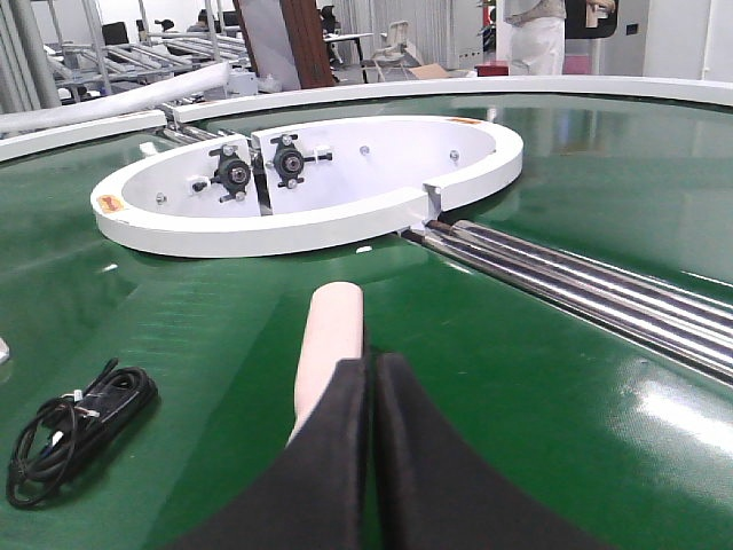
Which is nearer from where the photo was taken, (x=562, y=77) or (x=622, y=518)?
(x=622, y=518)

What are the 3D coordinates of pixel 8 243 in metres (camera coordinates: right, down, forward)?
(-0.472, -0.018, 0.749)

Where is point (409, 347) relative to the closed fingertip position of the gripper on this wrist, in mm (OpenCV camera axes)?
(32, 41, 321)

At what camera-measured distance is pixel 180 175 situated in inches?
38.53

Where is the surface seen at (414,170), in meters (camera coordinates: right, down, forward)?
(0.089, -0.168, 1.096)

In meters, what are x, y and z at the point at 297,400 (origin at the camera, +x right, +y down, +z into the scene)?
(-0.039, 0.079, 0.313)

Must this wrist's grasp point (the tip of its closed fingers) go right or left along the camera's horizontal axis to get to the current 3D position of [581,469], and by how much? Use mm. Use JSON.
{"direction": "right", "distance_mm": 117}

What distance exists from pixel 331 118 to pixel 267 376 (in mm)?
1100

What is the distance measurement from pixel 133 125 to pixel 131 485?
1279 mm

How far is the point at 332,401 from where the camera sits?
0.097 metres

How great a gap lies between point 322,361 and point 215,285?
0.893ft

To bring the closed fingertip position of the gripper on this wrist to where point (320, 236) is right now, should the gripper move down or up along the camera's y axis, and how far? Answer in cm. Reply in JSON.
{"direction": "up", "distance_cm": 5.2}

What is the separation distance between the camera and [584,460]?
1.055ft

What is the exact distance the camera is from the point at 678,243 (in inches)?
22.57

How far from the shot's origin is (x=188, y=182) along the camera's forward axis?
994 millimetres

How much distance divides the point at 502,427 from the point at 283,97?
140.8cm

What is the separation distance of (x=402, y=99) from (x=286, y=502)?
5.298 ft

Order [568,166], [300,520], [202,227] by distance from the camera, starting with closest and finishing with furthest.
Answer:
[300,520] → [202,227] → [568,166]

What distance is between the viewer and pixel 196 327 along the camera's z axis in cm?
50.1

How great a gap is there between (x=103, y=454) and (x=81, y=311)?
226mm

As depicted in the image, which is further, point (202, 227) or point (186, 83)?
point (186, 83)

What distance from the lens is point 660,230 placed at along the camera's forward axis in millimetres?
603

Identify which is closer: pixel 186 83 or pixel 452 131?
pixel 452 131

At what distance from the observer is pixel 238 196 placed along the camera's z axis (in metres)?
1.075

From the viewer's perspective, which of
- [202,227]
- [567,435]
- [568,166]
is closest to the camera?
[567,435]

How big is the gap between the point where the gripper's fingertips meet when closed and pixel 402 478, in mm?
43

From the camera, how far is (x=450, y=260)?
58.0 centimetres
